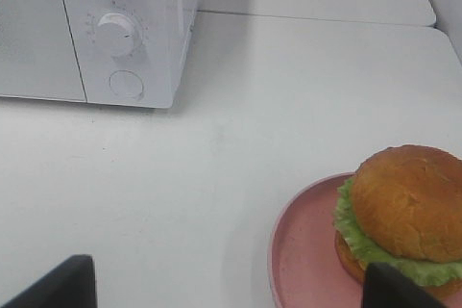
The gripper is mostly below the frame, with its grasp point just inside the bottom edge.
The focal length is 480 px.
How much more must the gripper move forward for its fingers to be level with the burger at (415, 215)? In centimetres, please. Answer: 19.4 centimetres ahead.
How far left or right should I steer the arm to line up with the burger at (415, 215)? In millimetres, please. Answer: About 129 millimetres right, I think.
